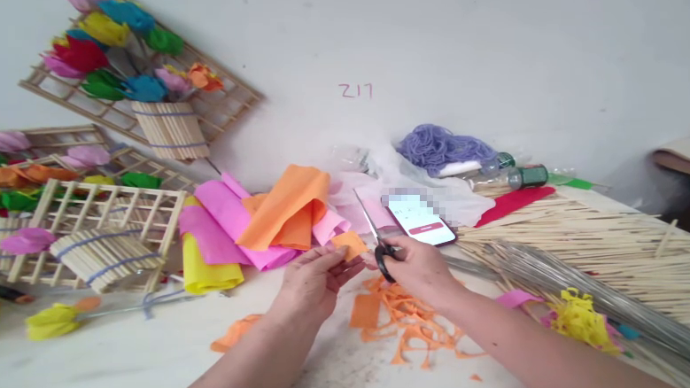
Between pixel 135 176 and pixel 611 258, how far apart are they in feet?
2.47

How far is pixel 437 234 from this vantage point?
1.404ft

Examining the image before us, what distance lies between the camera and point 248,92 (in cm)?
56.4

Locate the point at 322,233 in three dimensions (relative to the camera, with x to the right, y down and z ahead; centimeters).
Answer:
(-3.2, 8.1, 43.6)

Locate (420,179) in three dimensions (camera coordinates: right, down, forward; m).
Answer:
(0.160, -0.040, 0.575)

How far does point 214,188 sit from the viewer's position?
1.821ft

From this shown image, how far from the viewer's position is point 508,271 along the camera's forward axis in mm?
330

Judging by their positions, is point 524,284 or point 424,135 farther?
point 424,135

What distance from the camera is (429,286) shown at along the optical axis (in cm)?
23.0

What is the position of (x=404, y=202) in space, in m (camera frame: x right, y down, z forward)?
(0.110, 0.021, 0.498)

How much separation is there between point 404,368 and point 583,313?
19.6 cm

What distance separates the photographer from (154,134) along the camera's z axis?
528 mm

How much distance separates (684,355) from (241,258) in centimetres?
54.7

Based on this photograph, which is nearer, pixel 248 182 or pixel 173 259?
pixel 173 259

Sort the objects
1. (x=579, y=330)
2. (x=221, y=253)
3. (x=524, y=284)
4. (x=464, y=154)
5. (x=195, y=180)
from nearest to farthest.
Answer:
(x=579, y=330) → (x=524, y=284) → (x=221, y=253) → (x=464, y=154) → (x=195, y=180)

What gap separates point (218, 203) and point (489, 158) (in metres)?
0.52

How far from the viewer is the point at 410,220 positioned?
462 millimetres

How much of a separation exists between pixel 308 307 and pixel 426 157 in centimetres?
45.3

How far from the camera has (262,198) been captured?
504 mm

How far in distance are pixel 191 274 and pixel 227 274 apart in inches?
1.57

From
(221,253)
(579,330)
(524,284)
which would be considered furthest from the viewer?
(221,253)

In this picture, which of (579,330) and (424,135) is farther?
(424,135)

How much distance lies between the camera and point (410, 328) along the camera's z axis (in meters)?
0.28
